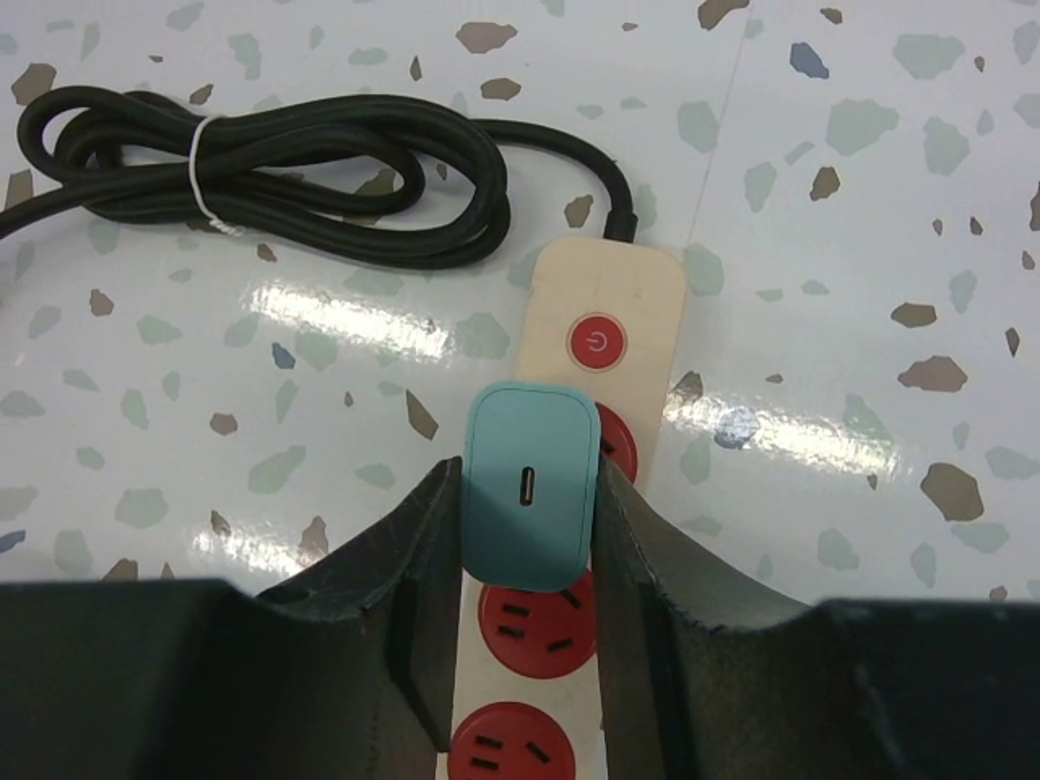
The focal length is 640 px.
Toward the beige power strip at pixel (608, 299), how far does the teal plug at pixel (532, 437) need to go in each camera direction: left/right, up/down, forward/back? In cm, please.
2.2 centimeters right, 3.7 centimeters up and 5.8 centimeters forward
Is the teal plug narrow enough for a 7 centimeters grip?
Yep
